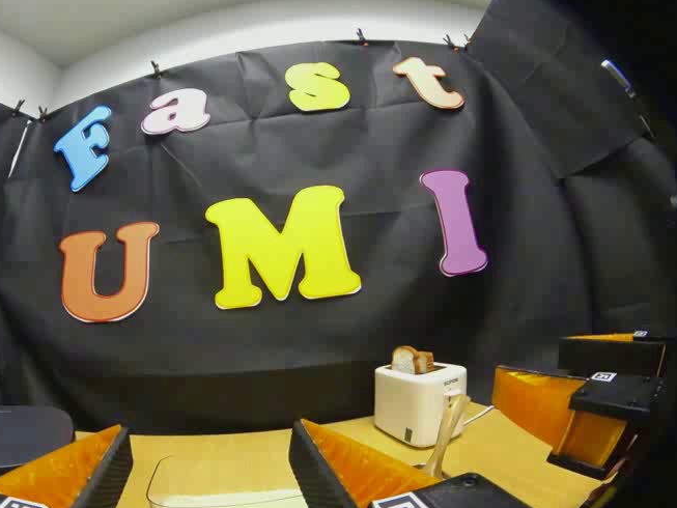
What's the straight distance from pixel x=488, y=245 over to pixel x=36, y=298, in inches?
Around 46.7 in.
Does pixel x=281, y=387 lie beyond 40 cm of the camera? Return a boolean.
true
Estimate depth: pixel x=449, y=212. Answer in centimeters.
Pixel x=449, y=212 sits about 75.8 cm away.
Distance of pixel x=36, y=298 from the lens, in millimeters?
Approximately 596 mm.
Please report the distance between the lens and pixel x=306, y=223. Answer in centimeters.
73.6 cm, roughly.
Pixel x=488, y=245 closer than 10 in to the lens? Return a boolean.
false
